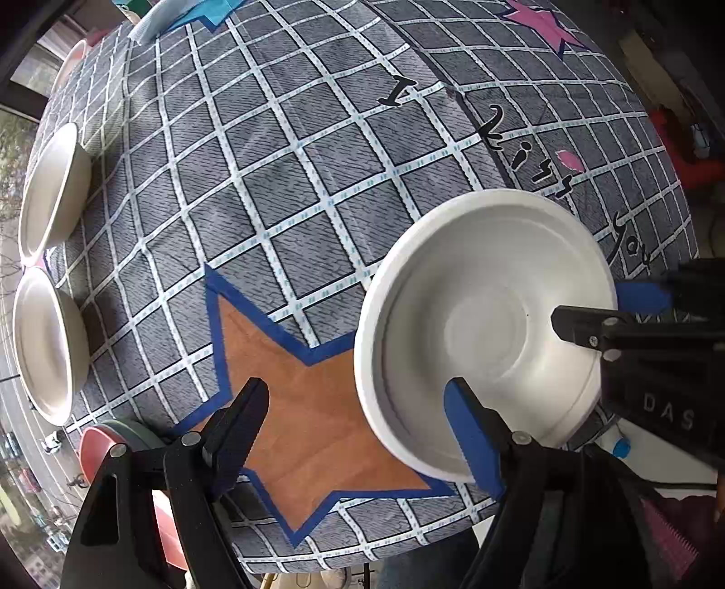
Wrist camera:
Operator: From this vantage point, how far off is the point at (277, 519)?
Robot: Approximately 14.9cm.
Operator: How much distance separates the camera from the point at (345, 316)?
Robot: Approximately 14.1cm.
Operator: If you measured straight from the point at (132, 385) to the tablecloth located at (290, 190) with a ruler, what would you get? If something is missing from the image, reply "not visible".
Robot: Approximately 17.0cm.
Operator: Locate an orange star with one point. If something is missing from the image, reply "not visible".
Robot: (307, 407)
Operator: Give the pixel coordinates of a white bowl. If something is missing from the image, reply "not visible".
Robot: (489, 316)
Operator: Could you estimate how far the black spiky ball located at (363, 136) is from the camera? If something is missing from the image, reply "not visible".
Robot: not visible
